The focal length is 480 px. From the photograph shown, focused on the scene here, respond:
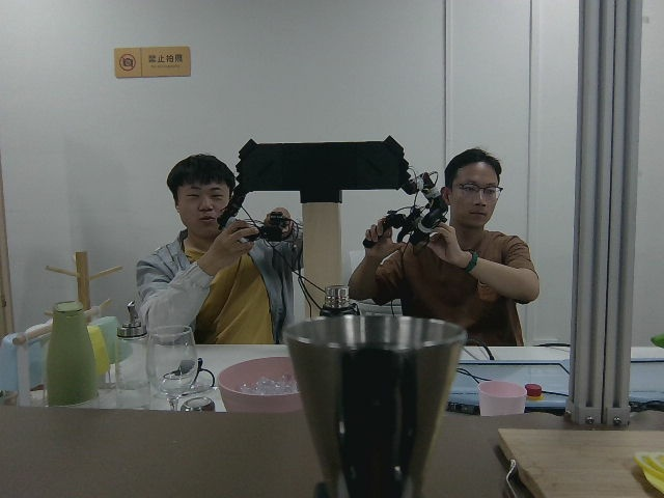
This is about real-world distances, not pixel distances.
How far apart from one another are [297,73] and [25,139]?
60.37 inches

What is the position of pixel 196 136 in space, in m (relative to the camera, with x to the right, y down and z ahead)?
(-0.723, -0.613, 2.564)

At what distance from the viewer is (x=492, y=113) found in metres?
2.444

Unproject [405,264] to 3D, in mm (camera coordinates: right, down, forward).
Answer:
(260, 44, 1732)

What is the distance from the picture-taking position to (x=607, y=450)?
50.4cm

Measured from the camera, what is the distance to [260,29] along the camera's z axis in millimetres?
2500

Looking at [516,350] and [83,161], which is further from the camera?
[83,161]

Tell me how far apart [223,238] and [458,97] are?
5.478ft

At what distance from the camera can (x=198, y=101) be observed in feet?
8.360

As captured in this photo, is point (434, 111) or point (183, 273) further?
point (434, 111)

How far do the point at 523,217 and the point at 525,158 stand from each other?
299mm

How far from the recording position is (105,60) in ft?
8.413

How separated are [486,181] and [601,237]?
3.291ft

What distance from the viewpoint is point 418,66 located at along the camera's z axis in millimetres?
2462

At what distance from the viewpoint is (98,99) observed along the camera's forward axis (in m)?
2.583

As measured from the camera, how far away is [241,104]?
2.536 metres

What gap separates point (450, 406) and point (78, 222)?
2413mm

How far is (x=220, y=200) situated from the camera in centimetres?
148.1

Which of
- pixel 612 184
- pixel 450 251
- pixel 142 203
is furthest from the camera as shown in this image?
pixel 142 203

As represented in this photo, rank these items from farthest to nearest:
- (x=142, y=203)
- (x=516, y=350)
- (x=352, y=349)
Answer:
1. (x=142, y=203)
2. (x=516, y=350)
3. (x=352, y=349)

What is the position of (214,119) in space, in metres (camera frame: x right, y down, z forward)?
(-0.626, -0.698, 2.551)

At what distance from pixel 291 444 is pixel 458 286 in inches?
46.57

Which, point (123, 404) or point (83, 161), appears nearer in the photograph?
point (123, 404)
